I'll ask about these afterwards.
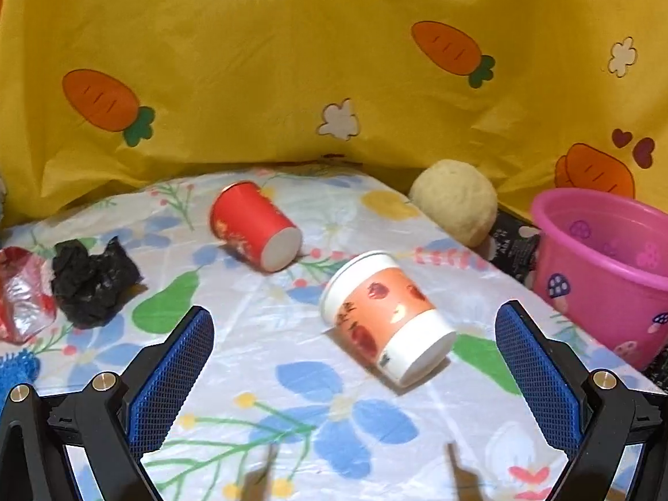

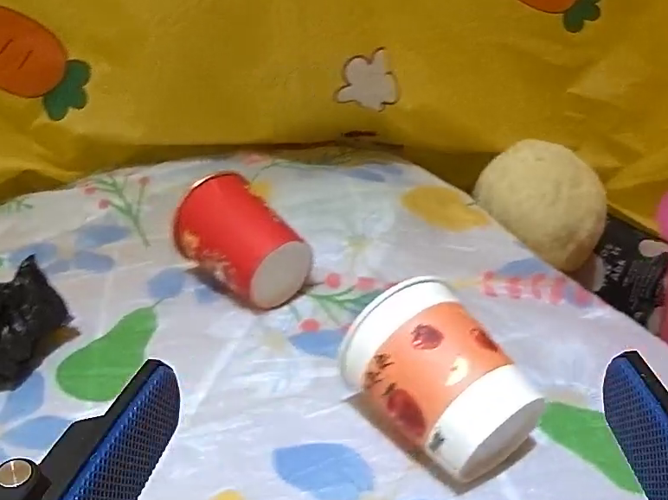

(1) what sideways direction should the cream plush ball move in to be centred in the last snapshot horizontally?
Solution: left
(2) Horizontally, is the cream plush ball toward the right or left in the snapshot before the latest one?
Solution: right
